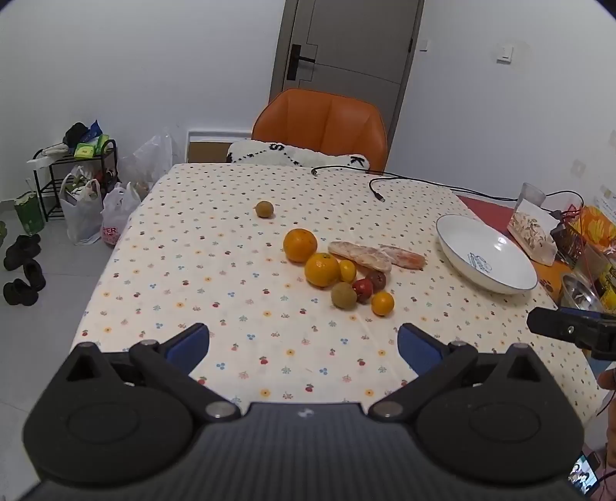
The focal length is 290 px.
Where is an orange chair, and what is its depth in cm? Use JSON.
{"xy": [322, 123], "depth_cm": 97.2}
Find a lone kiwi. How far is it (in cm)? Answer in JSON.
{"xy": [264, 209], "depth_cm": 42.1}
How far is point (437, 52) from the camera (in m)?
1.247
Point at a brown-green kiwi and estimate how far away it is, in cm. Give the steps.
Position in the image: (343, 295)
Endpoints: (343, 282), (343, 309)
Span in pixels = 309 − 282 = 27 px
True span ≈ 2.9 cm
Distance from the camera = focal length × true span ÷ span in pixels = 290 × 2.9 ÷ 27 = 31.1 cm
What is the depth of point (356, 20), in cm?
130.1
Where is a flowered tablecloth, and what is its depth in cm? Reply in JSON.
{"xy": [216, 270], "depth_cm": 32.0}
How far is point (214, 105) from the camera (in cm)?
152.1
